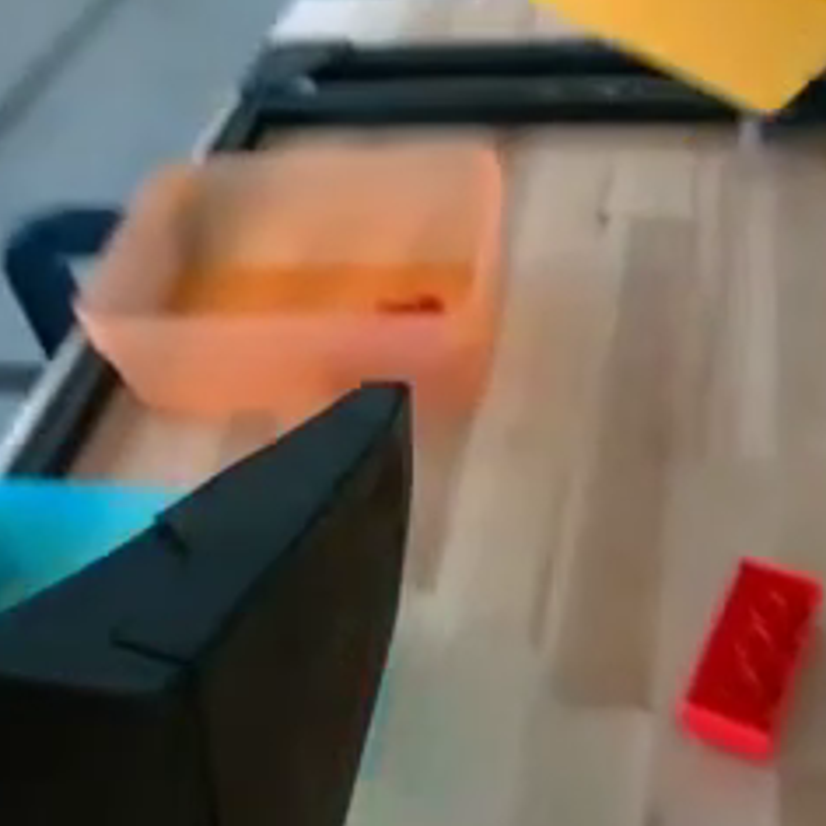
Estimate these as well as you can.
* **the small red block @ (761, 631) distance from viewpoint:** 41 centimeters
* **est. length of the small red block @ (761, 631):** 7 centimeters
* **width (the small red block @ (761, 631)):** 3 centimeters
